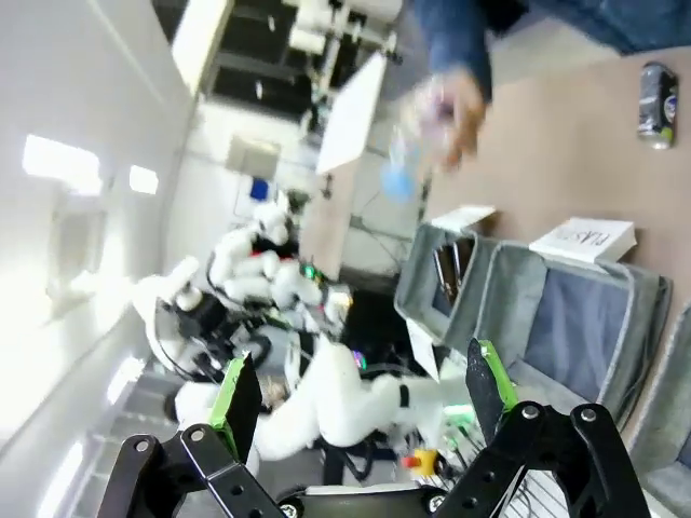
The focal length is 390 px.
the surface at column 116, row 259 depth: 3.60 m
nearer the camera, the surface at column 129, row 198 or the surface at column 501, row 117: the surface at column 501, row 117
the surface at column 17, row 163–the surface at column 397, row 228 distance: 2.41 m
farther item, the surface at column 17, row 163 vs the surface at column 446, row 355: the surface at column 17, row 163
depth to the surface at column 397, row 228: 2.56 m
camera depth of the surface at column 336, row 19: 4.44 m
